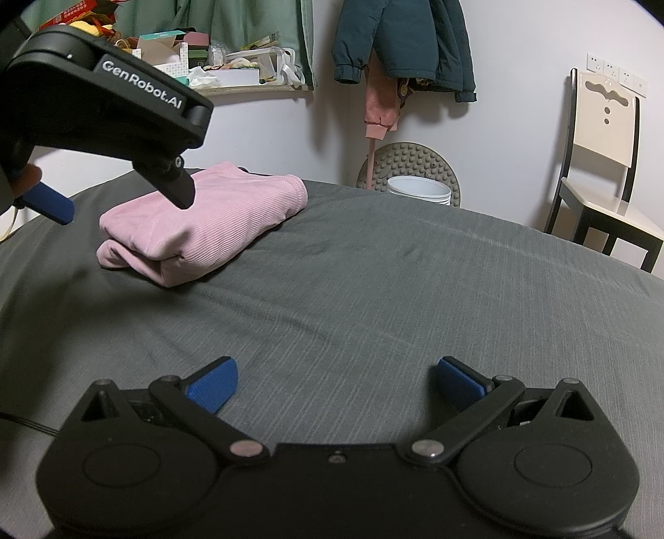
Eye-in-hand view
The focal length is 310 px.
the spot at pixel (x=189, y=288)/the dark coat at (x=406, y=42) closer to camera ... The spot at pixel (x=189, y=288).
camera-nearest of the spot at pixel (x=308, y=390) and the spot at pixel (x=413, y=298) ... The spot at pixel (x=308, y=390).
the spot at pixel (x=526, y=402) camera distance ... 8 cm.
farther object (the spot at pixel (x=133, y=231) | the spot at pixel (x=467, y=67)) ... The spot at pixel (x=467, y=67).
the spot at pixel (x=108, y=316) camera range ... 16 cm.
